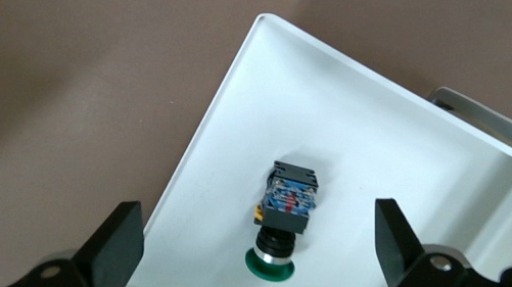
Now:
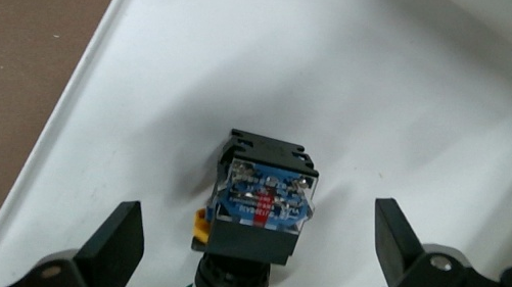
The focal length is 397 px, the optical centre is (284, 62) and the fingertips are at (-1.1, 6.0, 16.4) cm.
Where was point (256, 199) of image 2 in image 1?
[286, 198]
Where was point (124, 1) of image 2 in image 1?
[219, 95]
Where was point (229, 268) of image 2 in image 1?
[273, 234]
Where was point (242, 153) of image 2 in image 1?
[279, 174]
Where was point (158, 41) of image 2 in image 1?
[236, 115]
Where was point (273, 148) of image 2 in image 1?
[296, 171]
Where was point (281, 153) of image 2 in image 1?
[300, 174]
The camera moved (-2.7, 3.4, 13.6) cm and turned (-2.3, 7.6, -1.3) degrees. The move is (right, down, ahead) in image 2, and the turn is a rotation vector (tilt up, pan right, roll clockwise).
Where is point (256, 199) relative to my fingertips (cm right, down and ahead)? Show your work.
Match in image 1: (286, 198)
Lens distortion: small, but the shift is too small to rely on once the turn is undone
Depth by eye ≈ 14.2 cm
Right of the camera = (x - centre x) × depth / focal length = (256 - 284) × 14.2 / 397 = -1.0 cm
Down from the camera = (y - centre y) × depth / focal length = (199 - 62) × 14.2 / 397 = 4.9 cm
From the fingertips = (right, down, depth) - fingertips = (-1.0, 4.9, 14.2) - (-1.1, 6.0, 16.4) = (0.1, -1.1, -2.2) cm
Would closing now pinch that exact spot? maybe
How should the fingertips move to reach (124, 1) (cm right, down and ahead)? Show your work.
Match in image 1: (219, 95)
Lens distortion: small
Corrected for the turn = (219, 95) rotated by (2.3, -7.6, 1.3) degrees = (163, 78)
Disparity in y = 78 - 1 = 77 px
Pixels from centre = 78 - 62 = 16 px
Depth = (focal length × move down - pixels from centre × move ahead) / disparity = (397 × 3.4 - 16 × 13.6) / 77 = (1349.8 - 217.6) / 77 = 1132.2 / 77 = 14.7 cm
Right of the camera = (x - centre x) × depth / focal length = (124 - 284) × 14.7 / 397 = -5.9 cm
Down from the camera = (y - centre y) × depth / focal length = (1 - 62) × 14.7 / 397 = -2.3 cm
From the fingertips = (right, down, depth) - fingertips = (-5.9, -2.3, 14.7) - (-1.1, 6.0, 16.4) = (-4.8, -8.3, -1.7) cm
Would closing now pinch that exact spot? no
